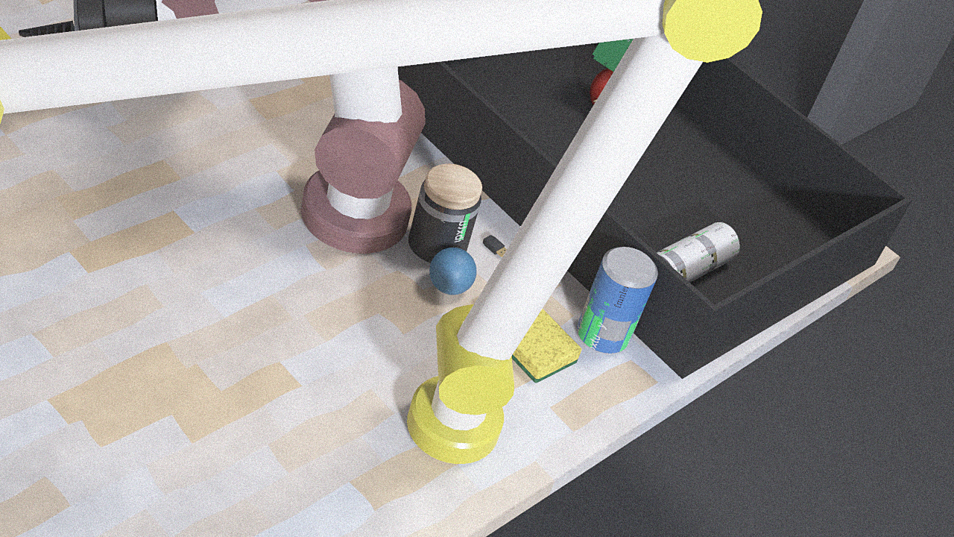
1. Tell me the distance from the camera to the can @ 703,250.
around 1.75 m
2. Camera distance of the spot at pixel 201,255?
around 1.63 m
3. Is distance camera to the spot at pixel 351,245 smaller than 4 m? True or false?
true
4. how far away is the ball @ 452,271 from the can @ 703,250
around 0.33 m
5. How far away does the ball @ 452,271 sit from the point where this was shot?
around 1.64 m
6. Camera distance of the plug @ 494,245?
around 1.74 m
7. Estimate how far from the lens the spot at pixel 496,116 is.
around 1.75 m
8. 0.9 m: is the spot at pixel 192,242 farther than that from the camera? True or false?
true
